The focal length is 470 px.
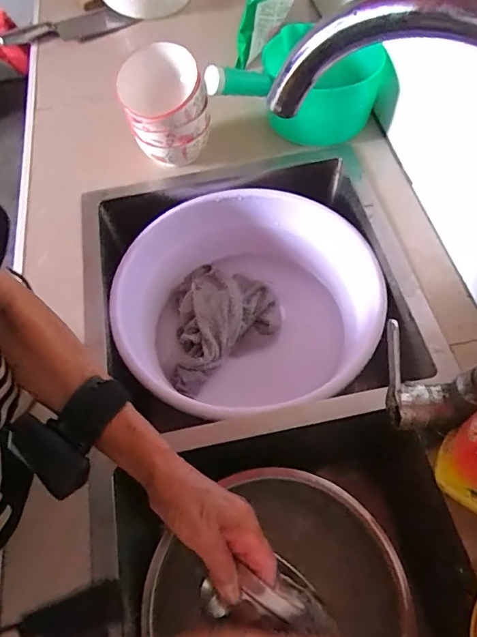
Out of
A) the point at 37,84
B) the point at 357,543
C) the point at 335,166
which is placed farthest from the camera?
the point at 37,84

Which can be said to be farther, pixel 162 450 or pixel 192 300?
pixel 192 300

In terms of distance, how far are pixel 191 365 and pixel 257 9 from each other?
1.959 ft

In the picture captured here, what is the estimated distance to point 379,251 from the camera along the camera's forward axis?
641mm

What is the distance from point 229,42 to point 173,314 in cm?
62.3

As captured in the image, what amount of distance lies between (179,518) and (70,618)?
4.31 inches

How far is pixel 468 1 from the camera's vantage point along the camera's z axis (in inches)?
8.45

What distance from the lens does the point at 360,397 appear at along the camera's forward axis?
0.517m

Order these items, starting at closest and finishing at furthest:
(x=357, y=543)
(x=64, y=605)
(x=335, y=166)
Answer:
(x=64, y=605), (x=357, y=543), (x=335, y=166)

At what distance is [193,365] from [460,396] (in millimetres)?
370

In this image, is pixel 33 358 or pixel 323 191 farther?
pixel 323 191

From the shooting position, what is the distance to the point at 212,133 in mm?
806

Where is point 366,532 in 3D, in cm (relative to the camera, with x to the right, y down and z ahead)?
(14.0, 23.3, 51.1)

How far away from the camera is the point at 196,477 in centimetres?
37.1

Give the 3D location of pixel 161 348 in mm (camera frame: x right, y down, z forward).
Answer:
(-120, 46, 732)

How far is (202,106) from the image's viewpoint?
0.653 metres

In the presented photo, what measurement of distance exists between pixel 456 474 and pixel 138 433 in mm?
280

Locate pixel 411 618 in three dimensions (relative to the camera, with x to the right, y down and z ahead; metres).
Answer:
(0.175, 0.303, 0.473)

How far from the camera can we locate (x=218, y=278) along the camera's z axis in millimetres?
759

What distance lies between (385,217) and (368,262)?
0.065m

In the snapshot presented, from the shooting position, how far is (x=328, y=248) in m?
0.713

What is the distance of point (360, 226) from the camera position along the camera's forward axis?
67.3cm
